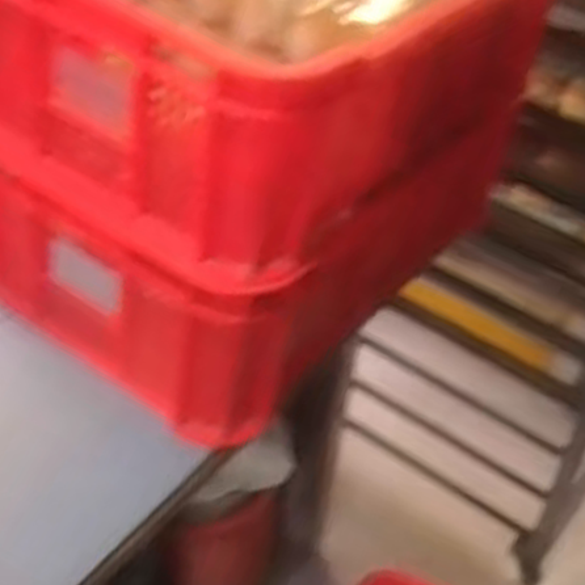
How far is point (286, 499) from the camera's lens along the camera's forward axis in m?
1.56

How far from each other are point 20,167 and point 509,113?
0.49 meters

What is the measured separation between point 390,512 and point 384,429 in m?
0.27

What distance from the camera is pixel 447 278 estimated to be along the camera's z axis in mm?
1951

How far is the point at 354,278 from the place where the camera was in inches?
36.91

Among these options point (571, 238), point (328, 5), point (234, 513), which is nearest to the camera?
point (328, 5)

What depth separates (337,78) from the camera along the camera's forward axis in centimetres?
68.3

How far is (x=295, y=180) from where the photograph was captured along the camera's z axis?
72.4 cm

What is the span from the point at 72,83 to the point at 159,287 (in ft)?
0.57

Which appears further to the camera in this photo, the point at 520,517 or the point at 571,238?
the point at 520,517

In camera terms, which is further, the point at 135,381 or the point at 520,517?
the point at 520,517

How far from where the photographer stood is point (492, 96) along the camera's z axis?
3.162 feet

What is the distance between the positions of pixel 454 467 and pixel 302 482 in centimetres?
51.6

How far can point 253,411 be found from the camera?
866 mm

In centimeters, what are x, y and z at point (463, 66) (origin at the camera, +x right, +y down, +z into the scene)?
(14.5, -19.2, 86.0)

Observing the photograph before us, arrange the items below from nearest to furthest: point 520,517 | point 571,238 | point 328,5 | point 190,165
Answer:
point 190,165
point 328,5
point 571,238
point 520,517

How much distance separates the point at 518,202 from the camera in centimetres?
175.3

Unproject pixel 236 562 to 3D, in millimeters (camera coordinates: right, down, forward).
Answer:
(-77, 372, 1448)

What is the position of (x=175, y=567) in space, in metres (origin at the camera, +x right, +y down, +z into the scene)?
(-0.157, 0.367, 1.405)

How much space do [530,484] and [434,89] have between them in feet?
4.16

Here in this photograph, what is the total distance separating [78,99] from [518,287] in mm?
1292

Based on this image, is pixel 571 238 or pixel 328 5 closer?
pixel 328 5

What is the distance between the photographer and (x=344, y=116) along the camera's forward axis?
72.3 cm
